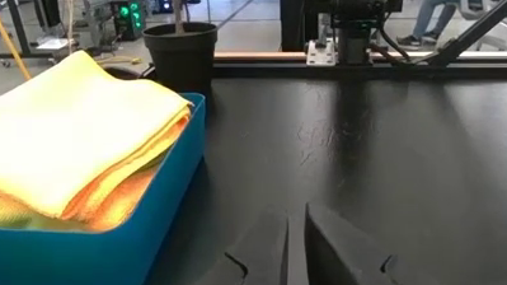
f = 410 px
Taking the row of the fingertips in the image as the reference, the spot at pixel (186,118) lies above it.
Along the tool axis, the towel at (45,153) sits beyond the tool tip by 20 cm.
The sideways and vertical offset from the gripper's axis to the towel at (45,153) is 18 cm left and 5 cm down.
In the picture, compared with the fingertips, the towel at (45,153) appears higher.
